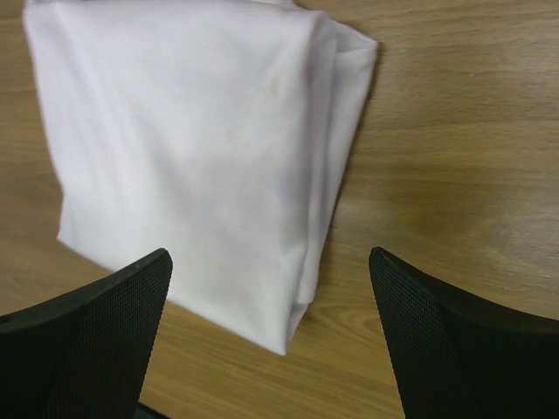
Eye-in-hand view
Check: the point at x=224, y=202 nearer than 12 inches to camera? Yes
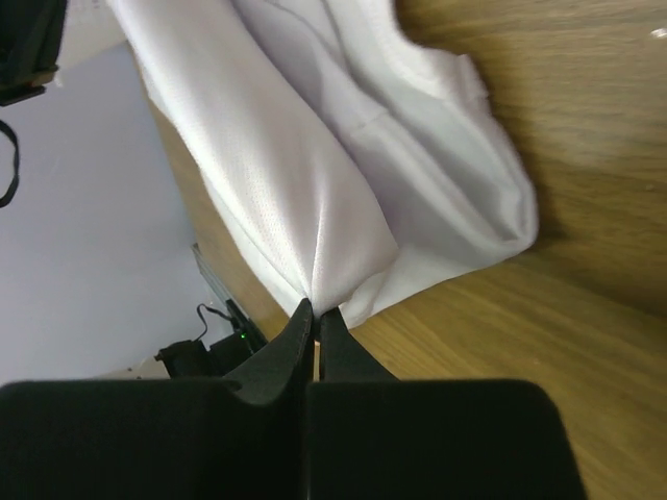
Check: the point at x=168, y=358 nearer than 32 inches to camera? Yes
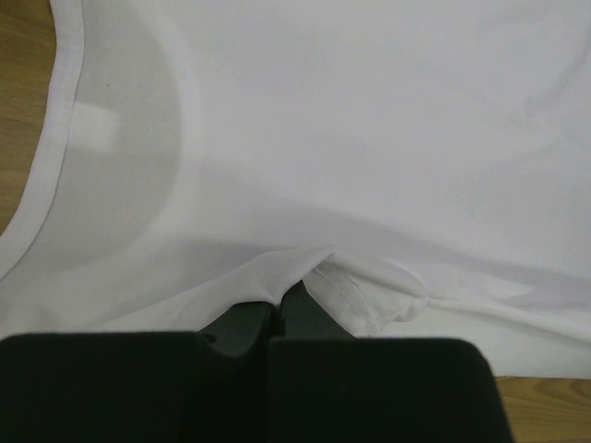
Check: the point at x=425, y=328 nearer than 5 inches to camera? No
